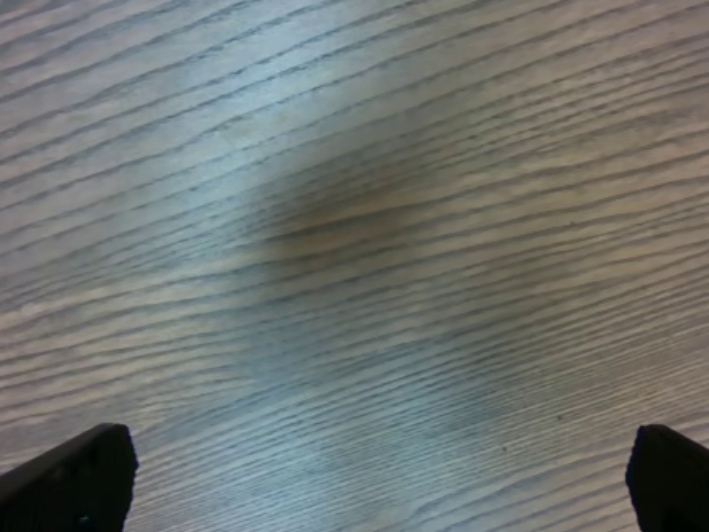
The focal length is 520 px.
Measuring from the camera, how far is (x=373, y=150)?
0.749 feet

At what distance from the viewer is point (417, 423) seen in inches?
10.47

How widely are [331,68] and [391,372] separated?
5.64 inches

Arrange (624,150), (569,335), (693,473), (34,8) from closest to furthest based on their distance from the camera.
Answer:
(693,473) < (34,8) < (624,150) < (569,335)

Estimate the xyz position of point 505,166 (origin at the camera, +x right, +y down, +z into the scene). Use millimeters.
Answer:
(69, -45, 234)

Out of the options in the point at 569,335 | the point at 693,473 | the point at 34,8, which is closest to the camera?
the point at 693,473

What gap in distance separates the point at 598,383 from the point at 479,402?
2.52 inches

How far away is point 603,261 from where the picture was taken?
0.249 m

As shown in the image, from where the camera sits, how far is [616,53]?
0.224 metres

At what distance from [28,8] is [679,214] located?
0.975 feet

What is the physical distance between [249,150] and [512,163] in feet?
0.382

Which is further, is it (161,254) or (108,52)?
(161,254)

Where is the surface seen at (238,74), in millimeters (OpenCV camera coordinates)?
(-48, -79, 217)

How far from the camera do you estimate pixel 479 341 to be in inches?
10.09

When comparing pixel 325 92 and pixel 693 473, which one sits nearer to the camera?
pixel 693 473

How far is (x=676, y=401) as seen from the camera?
27.3 centimetres

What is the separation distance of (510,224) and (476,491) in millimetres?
147

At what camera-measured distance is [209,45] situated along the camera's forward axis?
21.4 cm

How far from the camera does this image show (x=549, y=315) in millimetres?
255

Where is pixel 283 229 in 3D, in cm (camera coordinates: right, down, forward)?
(-3.1, -1.7, 23.5)

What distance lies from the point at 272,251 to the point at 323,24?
0.099m

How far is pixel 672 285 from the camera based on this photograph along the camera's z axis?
255mm

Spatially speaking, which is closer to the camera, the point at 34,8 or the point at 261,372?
the point at 34,8
